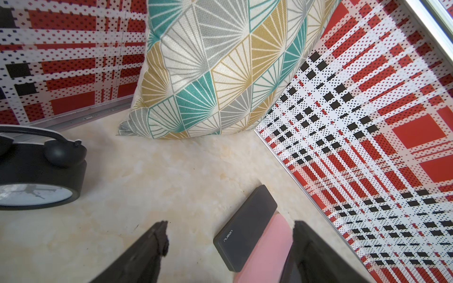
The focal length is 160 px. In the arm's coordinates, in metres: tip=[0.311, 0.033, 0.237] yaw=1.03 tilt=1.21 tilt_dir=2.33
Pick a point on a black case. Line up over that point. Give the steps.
Black case: pixel (245, 227)
Where the gripper would land: (140, 254)
Offset right in the picture ≈ 0.187 m
Offset up in the picture ≈ 0.049 m
Picture right, in the arm's axes = (cos(yaw), sin(yaw)) = (cos(1.03), sin(1.03)) = (0.515, 0.857)
Picture up, in the arm's axes = (-sin(yaw), cos(yaw)) = (-0.857, 0.515)
Move = offset right · picture right + offset up · picture up = 0.187 · (0.515, 0.857) + 0.049 · (-0.857, 0.515) = (0.054, 0.185) m
Goal = tip + move = (0.311, 0.033) + (0.054, 0.185) = (0.365, 0.218) m
Distance to move = √(0.054² + 0.185²) = 0.193 m
Already lined up (within 0.02 m)? 0.193 ≥ 0.02, so no
